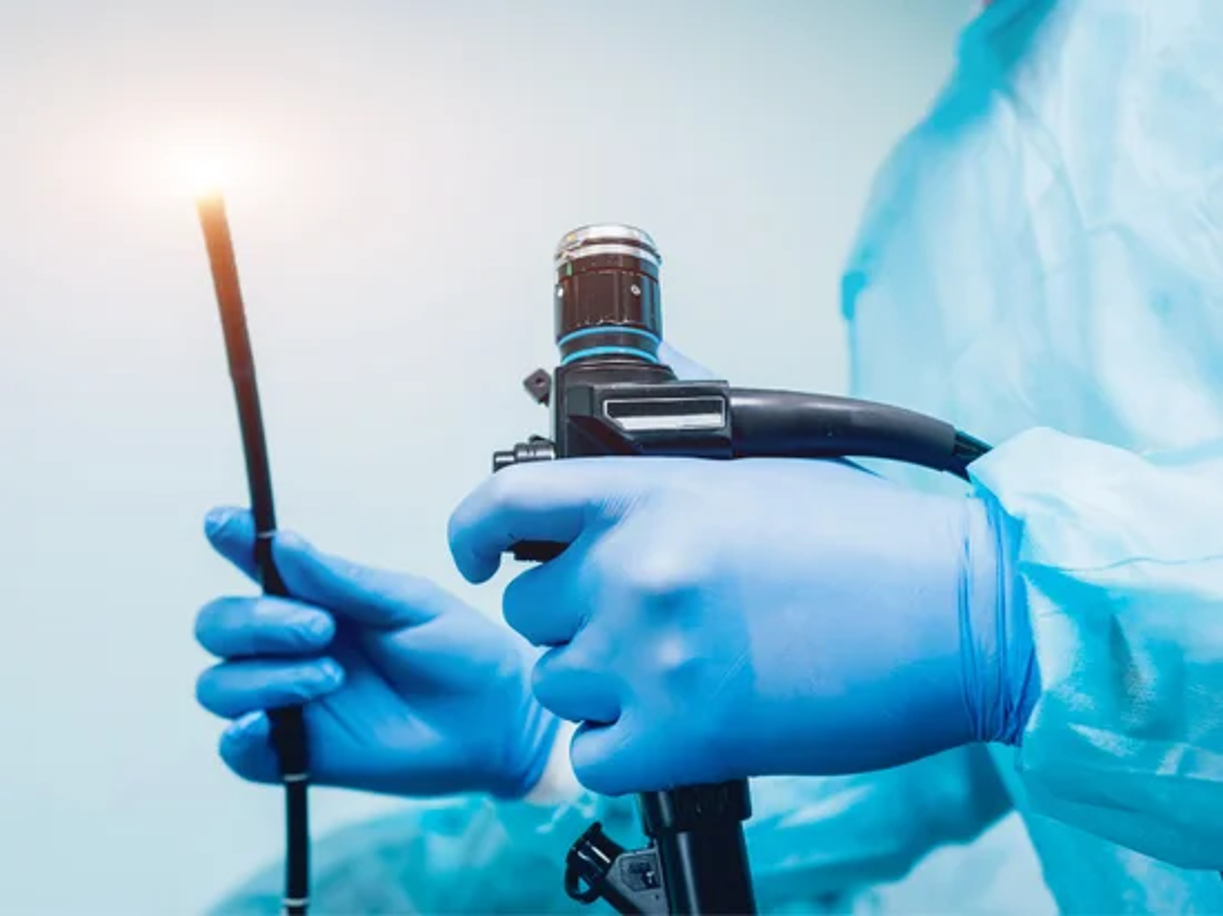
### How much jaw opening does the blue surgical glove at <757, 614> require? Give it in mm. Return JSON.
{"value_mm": 91}

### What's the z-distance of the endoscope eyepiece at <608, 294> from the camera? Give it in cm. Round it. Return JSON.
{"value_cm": 43}

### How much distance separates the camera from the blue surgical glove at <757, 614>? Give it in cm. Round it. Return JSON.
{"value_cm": 41}

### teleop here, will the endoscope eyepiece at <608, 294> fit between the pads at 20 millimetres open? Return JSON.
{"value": false}

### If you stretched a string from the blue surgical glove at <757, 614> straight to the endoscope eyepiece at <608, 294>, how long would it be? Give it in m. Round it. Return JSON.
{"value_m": 0.10}

